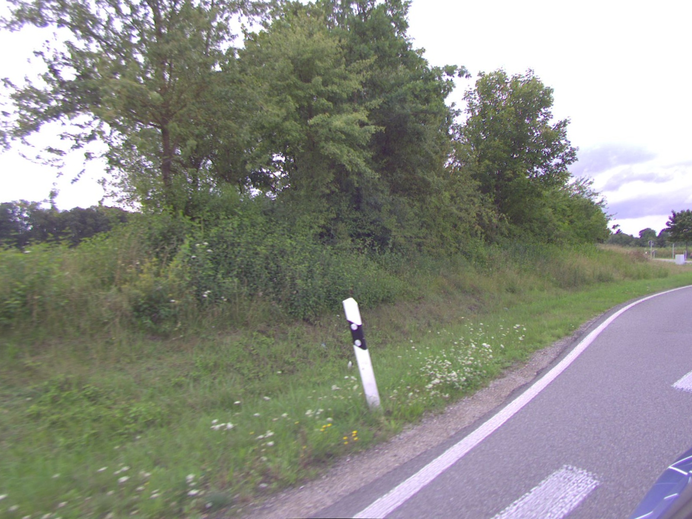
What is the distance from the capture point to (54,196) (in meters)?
8.16

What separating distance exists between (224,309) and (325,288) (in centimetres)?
231

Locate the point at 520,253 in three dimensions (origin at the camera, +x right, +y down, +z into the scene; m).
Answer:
(8.43, -0.27, 20.94)

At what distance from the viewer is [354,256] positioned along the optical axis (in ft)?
35.4

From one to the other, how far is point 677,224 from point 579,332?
89.9 m

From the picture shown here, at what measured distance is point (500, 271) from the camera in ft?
55.6

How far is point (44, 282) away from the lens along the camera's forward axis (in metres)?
5.61

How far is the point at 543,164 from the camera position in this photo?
21982mm

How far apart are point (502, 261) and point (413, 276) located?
7.68 m

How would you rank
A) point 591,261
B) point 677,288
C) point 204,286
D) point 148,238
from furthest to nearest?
point 591,261, point 677,288, point 148,238, point 204,286

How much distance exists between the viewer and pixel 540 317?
997 cm

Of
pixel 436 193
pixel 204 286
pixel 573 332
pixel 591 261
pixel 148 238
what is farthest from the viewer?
pixel 591 261

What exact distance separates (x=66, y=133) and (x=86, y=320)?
11.1 feet

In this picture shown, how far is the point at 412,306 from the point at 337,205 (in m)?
3.87

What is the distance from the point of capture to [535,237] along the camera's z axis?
79.6ft

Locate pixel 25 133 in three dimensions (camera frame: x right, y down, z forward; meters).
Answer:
(-4.88, -1.84, 6.41)

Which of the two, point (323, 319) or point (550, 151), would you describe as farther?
point (550, 151)

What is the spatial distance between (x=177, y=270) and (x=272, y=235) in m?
3.24

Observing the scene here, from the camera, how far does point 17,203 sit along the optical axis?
755cm

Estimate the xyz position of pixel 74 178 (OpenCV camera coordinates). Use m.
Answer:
(-4.21, -1.20, 6.55)

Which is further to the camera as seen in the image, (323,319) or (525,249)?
(525,249)

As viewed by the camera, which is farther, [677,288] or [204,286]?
[677,288]

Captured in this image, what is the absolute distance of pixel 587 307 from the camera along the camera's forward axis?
1190 centimetres
